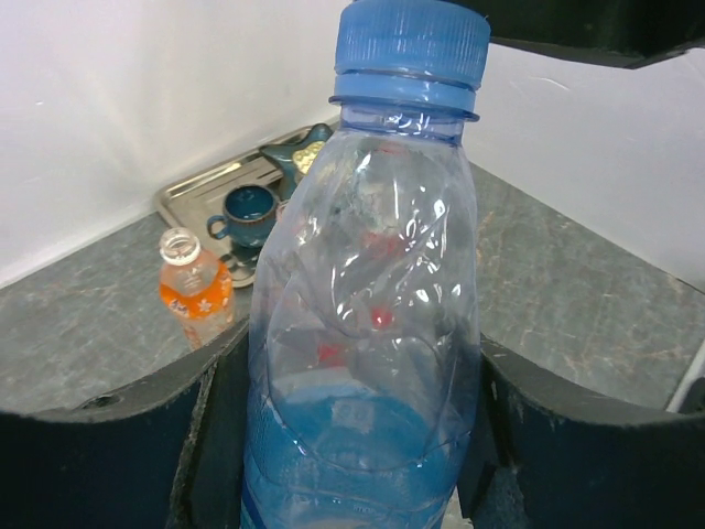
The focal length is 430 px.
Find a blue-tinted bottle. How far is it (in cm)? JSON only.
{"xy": [364, 364], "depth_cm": 8.6}
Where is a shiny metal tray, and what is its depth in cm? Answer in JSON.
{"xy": [193, 190], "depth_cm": 71.7}
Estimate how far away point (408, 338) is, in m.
0.088
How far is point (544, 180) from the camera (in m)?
0.755
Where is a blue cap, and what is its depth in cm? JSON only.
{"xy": [410, 38], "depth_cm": 7.9}
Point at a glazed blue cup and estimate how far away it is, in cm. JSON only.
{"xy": [245, 208], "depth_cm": 63.2}
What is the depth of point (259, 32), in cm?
67.6
